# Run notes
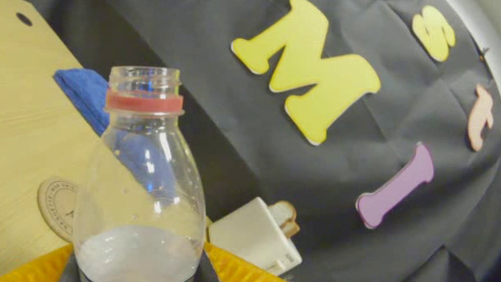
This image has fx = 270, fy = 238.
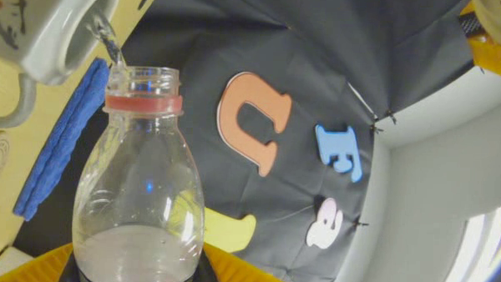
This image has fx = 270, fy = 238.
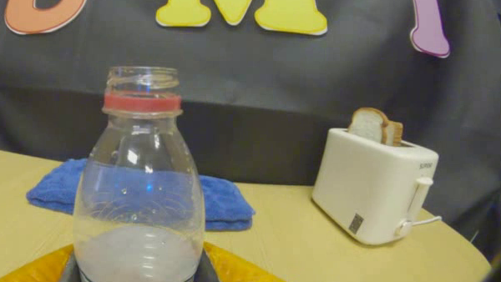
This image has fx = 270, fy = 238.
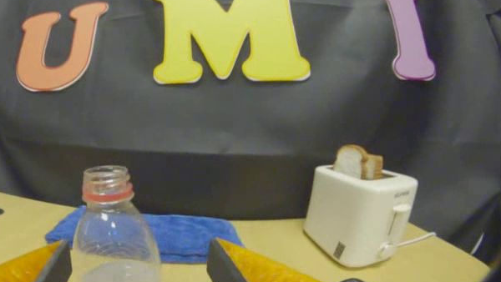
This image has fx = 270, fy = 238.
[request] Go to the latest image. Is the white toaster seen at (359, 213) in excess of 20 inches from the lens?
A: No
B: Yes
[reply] A
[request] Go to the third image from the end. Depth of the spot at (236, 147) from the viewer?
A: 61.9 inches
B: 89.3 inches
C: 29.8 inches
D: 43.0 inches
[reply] C
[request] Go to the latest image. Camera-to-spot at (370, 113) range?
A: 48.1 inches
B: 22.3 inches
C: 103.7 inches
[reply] B
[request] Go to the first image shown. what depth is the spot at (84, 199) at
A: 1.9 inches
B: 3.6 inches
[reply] B
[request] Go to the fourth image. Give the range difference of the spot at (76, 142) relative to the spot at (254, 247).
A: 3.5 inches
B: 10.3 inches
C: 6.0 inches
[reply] A
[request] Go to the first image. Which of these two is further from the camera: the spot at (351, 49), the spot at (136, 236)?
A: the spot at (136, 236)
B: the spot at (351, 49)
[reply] B
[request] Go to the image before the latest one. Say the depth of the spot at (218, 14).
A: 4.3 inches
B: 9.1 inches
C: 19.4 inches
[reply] C
